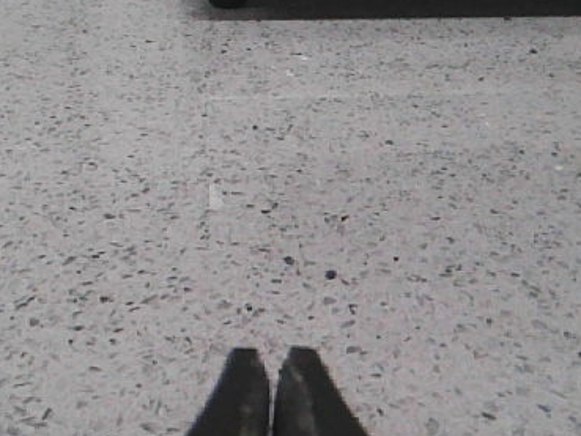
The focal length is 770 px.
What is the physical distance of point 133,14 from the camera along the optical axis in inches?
12.84

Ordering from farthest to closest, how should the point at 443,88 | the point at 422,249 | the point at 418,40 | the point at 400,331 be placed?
the point at 418,40 > the point at 443,88 > the point at 422,249 > the point at 400,331

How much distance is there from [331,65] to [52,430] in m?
0.176

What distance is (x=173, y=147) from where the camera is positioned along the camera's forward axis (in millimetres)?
244

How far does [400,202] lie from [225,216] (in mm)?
50

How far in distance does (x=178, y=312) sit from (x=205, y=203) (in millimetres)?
43

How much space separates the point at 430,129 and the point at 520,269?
0.223 ft

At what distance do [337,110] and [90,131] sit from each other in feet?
0.270

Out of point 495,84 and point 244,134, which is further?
point 495,84

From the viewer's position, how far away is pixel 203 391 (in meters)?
0.169

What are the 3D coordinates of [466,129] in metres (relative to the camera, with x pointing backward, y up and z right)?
(-0.253, 0.029, 0.057)

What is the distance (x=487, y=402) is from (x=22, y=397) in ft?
0.324

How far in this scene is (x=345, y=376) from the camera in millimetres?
173

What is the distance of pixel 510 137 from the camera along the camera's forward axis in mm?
250

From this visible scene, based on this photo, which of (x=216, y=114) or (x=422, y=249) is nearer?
(x=422, y=249)

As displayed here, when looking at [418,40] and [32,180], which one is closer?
[32,180]

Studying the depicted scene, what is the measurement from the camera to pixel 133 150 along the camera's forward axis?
0.793ft

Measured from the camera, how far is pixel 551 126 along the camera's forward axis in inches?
10.05

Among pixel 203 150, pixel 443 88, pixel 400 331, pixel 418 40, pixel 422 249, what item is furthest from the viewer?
pixel 418 40

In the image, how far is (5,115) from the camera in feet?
0.842

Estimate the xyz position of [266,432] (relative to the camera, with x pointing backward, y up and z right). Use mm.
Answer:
(-90, -24, -3)

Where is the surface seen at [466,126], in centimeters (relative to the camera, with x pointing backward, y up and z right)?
(-25.5, 3.0, 5.8)

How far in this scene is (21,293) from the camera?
19.1 centimetres
